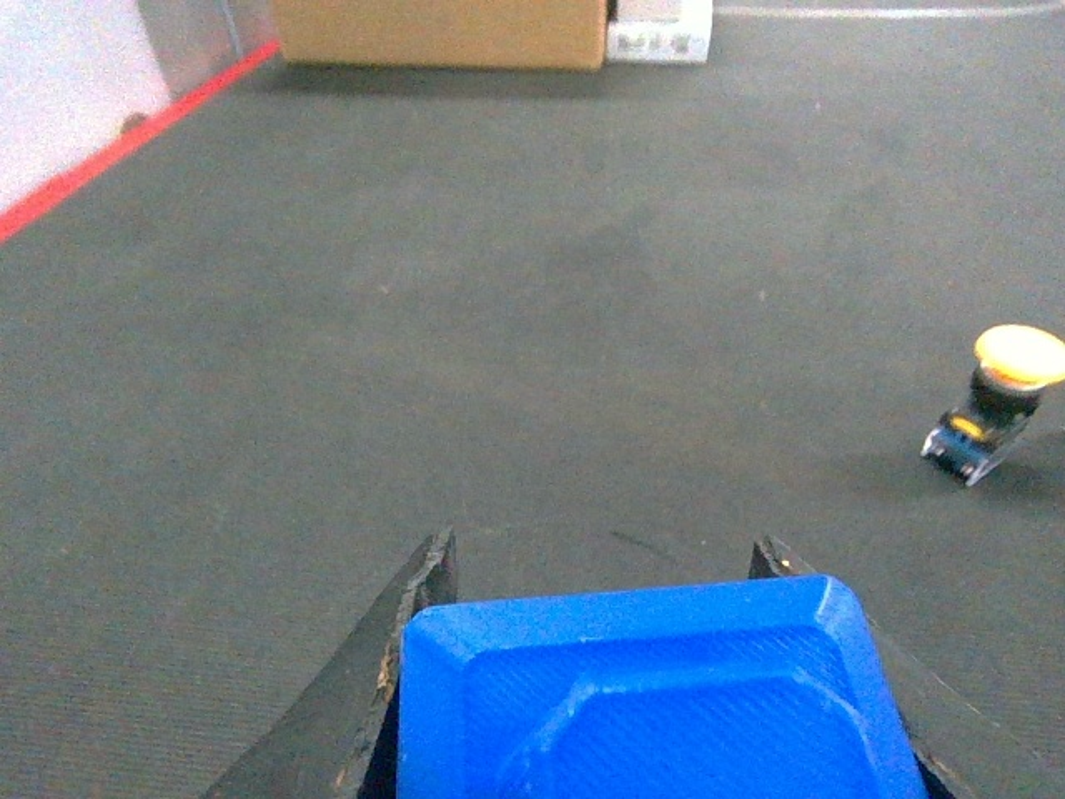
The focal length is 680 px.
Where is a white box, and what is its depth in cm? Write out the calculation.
Position in the image: (644, 42)
Edge pixels: (608, 31), (711, 31)
Span in the image = 711 − 608 = 103 px
True span ≈ 14.0 cm
Distance from the camera = focal length × true span / span in the image = 680 × 14.0 / 103 = 92.4 cm
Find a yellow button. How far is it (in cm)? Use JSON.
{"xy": [1022, 353], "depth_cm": 30.8}
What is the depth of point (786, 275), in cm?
51.5
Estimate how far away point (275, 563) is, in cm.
32.9
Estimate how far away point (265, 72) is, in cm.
93.4
